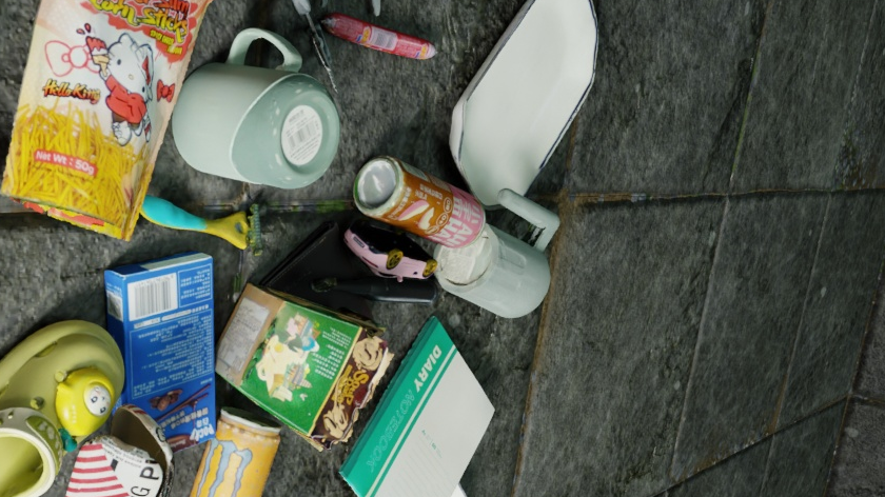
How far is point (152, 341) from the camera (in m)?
0.738
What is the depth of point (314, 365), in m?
0.744
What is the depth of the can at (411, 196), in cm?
91.2
